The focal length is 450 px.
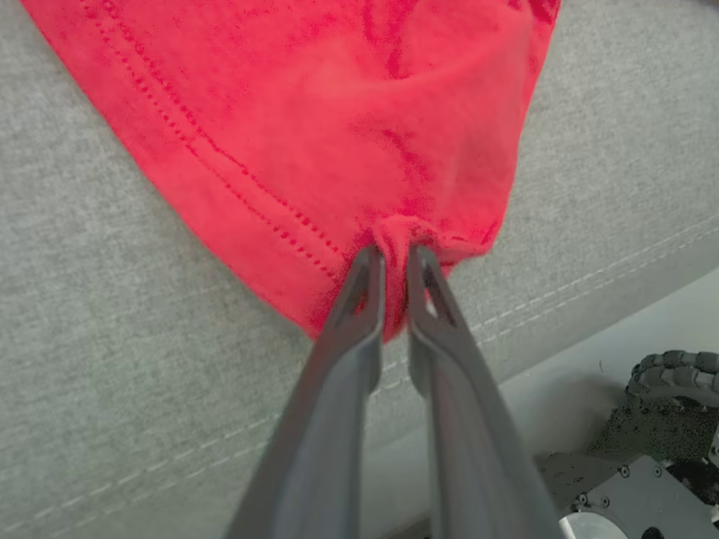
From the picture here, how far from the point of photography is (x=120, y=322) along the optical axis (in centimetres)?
11.4

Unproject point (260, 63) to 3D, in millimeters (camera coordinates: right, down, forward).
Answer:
(-28, -59, 127)

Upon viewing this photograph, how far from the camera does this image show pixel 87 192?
11.4 centimetres

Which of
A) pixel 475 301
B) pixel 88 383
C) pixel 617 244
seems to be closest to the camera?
pixel 88 383

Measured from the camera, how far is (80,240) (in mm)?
113

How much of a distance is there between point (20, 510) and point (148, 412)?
3.4 centimetres

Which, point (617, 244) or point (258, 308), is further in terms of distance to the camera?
point (617, 244)

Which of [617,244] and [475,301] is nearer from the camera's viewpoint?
[475,301]

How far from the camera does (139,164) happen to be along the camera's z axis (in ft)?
0.382

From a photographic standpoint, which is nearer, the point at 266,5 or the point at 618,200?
the point at 266,5

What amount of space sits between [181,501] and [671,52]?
24.3 cm

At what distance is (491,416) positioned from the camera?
0.064 meters

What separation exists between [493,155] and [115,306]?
112 mm

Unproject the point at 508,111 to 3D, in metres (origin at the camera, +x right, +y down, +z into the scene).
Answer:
(0.046, -0.049, 0.134)

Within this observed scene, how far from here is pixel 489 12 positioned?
126mm

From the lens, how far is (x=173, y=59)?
0.119 metres

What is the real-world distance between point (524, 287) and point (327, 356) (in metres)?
0.096

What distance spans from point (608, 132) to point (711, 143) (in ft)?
0.199

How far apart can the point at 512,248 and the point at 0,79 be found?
15.2 cm

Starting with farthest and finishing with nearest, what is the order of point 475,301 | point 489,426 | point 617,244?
1. point 617,244
2. point 475,301
3. point 489,426

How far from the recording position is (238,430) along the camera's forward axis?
12.2 centimetres

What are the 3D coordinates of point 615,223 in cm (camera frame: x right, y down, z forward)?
(9.6, -1.7, 16.3)

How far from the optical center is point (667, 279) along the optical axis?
183 mm
